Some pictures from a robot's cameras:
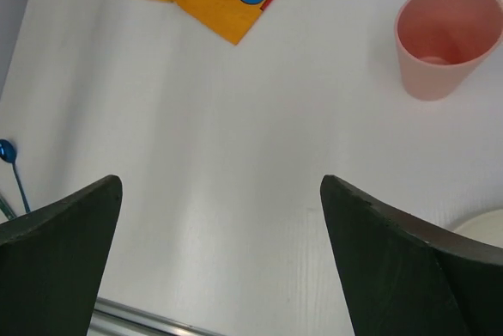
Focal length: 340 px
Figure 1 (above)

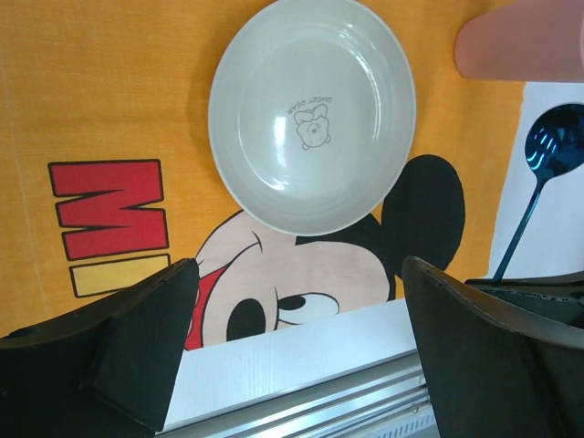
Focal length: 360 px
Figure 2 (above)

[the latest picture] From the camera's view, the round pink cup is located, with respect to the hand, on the right.
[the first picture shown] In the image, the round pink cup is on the right.
